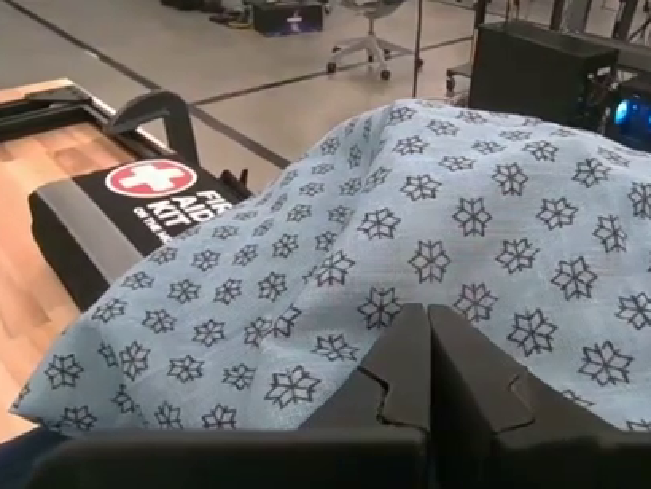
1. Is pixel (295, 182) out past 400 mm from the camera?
No
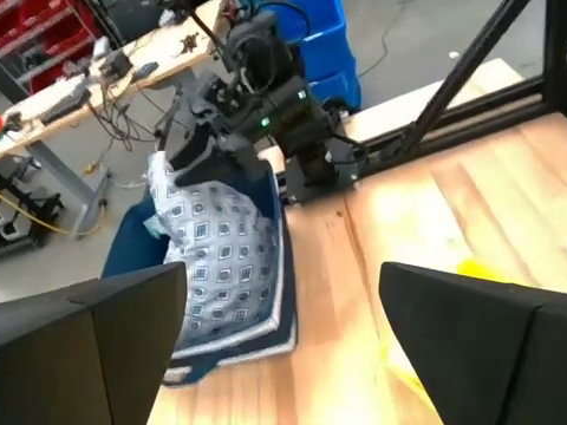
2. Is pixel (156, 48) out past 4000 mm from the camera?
No
